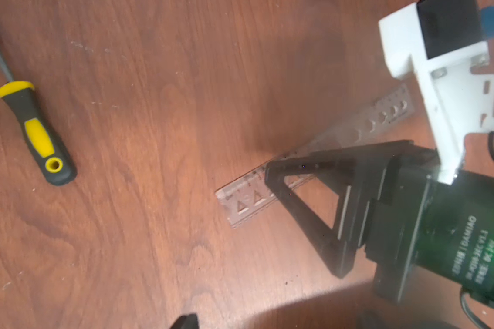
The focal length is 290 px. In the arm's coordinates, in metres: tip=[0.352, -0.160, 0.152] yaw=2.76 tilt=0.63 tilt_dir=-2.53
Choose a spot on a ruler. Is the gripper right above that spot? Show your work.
Ruler: at (243, 200)
Spot straight below the gripper: (213, 232)
Offset right in the picture ≈ 0.024 m
Offset up in the picture ≈ 0.021 m
Picture right, in the arm's axes = (cos(yaw), sin(yaw)) = (cos(2.76), sin(2.76)) = (-0.928, 0.372)
Picture up, in the arm's axes = (-sin(yaw), cos(yaw)) = (-0.372, -0.928)
Move = offset right · picture right + offset up · picture up = 0.024 · (-0.928, 0.372) + 0.021 · (-0.372, -0.928) = (-0.030, -0.011) m
Goal = tip + move = (0.352, -0.160) + (-0.030, -0.011) = (0.322, -0.171) m
Length of the move = √((-0.030)² + (-0.011)²) = 0.032 m
Lined up (within 0.02 m)? 0.032 ≥ 0.02, so no
